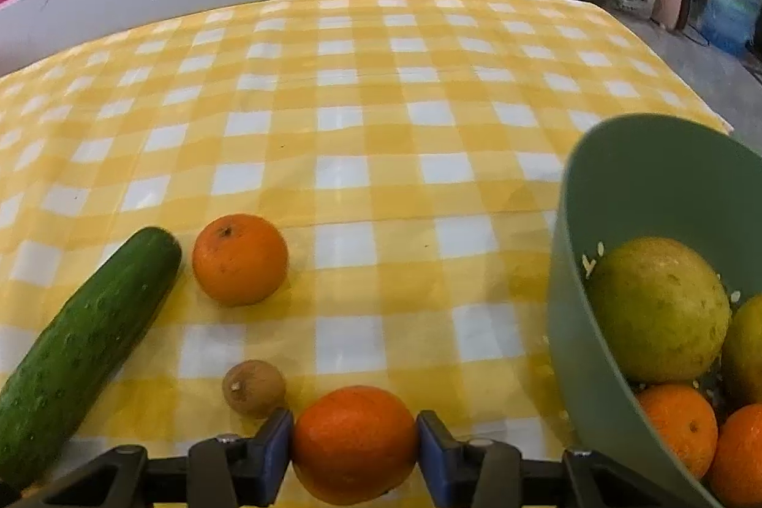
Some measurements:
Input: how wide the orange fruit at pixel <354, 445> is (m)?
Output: 0.038
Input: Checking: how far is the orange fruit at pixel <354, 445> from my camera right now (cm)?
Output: 12.3
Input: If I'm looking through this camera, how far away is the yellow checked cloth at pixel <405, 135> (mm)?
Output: 279
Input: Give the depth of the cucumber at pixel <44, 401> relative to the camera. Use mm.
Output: 160
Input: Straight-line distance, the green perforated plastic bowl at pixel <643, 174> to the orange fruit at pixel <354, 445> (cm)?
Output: 18.6
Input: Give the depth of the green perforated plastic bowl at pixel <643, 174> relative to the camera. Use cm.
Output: 18.5
